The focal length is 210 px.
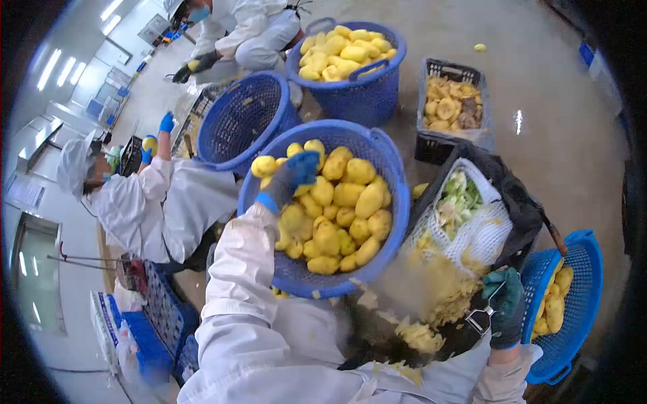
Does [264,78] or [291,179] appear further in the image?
[264,78]

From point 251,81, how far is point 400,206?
0.792 meters

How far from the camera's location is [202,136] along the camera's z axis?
0.752 metres

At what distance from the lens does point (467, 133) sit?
538 mm

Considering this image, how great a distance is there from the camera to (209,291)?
0.279 m

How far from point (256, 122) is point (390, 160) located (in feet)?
2.564

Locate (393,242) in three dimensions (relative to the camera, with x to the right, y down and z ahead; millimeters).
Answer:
(151, 77, 428)

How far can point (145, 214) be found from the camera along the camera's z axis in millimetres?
550

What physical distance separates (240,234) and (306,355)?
0.890 feet

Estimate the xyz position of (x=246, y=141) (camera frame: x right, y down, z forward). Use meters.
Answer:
(-0.391, -0.330, 0.964)

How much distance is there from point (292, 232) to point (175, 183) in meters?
0.475

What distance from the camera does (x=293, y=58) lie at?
0.655m

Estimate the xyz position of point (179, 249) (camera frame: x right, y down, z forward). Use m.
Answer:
(-0.598, 0.177, 0.697)

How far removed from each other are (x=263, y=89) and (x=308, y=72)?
32.0 cm

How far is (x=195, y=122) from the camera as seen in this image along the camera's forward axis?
1010mm

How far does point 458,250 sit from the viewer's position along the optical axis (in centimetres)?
44.2

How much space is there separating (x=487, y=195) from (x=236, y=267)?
0.587 m

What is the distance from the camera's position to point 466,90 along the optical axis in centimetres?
57.8

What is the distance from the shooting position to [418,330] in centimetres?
38.7
